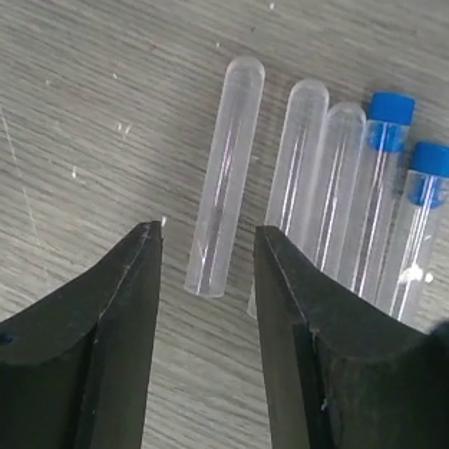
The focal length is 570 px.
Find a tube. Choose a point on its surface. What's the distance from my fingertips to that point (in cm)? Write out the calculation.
Where the fingertips would meet: pixel (206, 237), depth ≈ 14.9 cm
Tube: pixel (243, 88), depth ≈ 18.2 cm
Forward = object depth - fingertip depth = 18.2 - 14.9 = 3.3 cm
Right of the fingertips ≈ 1.1 cm
Down from the fingertips ≈ -4.4 cm
Total distance = sqrt(forward^2 + right^2 + down^2) = sqrt(3.3^2 + 1.1^2 + (-4.4)^2) = 5.6 cm
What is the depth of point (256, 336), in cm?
18.7
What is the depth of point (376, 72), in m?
0.178
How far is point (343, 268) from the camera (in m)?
0.180
